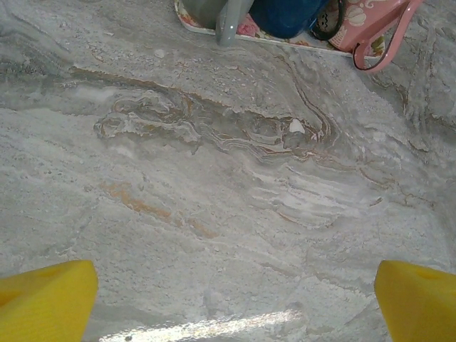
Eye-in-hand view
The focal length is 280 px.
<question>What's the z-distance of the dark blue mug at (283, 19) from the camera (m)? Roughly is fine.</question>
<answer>~0.32 m</answer>
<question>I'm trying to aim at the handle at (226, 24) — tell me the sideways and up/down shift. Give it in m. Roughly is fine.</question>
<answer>0.01 m left, 0.08 m up</answer>
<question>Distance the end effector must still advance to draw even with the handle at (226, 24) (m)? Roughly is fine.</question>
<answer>~0.25 m</answer>
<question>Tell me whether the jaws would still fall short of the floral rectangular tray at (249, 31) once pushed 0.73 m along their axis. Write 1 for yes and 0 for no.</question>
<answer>0</answer>
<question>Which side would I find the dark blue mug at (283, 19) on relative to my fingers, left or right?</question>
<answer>right</answer>
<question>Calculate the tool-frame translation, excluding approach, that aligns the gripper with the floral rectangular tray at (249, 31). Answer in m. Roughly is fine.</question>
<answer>0.02 m right, 0.08 m up</answer>
